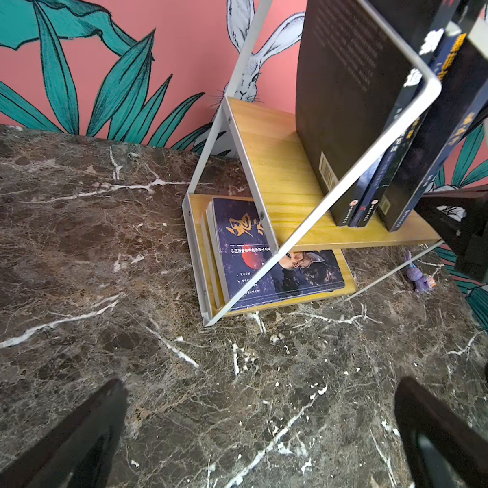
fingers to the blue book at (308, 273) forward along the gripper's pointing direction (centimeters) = 29.3
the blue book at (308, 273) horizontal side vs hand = right
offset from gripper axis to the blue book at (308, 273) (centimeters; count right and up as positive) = 7.6, -15.1
